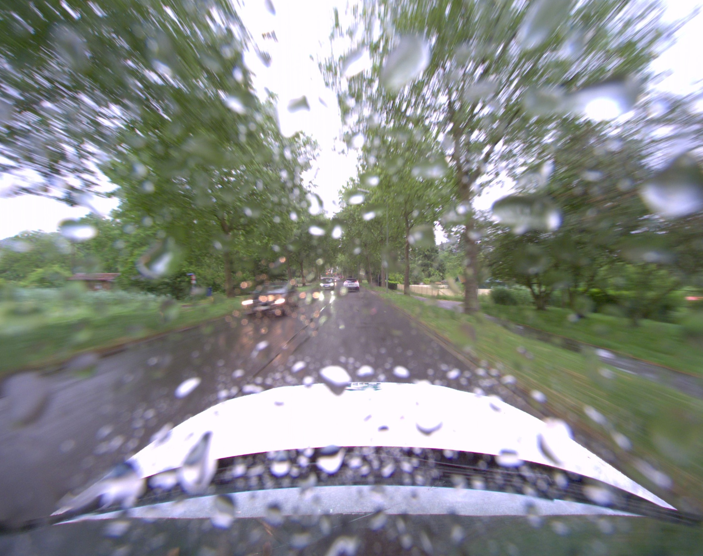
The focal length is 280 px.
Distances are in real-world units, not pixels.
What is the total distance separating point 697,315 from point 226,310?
2569cm

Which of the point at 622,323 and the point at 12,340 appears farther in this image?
the point at 622,323

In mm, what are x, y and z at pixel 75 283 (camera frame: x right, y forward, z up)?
(-30937, 31490, -582)

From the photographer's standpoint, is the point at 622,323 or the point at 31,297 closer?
the point at 622,323

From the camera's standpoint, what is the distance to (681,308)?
19.5 metres

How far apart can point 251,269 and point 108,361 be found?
54.6 metres

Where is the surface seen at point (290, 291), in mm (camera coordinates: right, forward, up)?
(-2795, 12787, -623)

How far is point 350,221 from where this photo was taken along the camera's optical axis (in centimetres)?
4043

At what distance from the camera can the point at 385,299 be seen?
18.7 metres

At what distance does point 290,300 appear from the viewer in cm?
1254

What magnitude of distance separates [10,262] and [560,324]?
82.1 m

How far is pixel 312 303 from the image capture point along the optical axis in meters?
17.4

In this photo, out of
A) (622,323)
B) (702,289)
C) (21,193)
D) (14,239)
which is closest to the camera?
(21,193)

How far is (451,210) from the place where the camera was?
1502cm

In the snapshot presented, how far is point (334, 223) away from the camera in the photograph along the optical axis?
127 feet

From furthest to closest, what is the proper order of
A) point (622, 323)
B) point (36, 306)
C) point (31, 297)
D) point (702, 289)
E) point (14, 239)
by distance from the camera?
1. point (14, 239)
2. point (31, 297)
3. point (36, 306)
4. point (622, 323)
5. point (702, 289)

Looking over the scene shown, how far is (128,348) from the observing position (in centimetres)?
673

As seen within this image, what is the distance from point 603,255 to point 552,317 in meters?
5.73

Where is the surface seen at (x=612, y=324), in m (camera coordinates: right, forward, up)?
(14.50, 15.28, -2.52)

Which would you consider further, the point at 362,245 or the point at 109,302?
the point at 362,245

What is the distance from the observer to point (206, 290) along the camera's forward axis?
33605 mm

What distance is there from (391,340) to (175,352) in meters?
4.90

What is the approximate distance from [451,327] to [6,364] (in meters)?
9.03
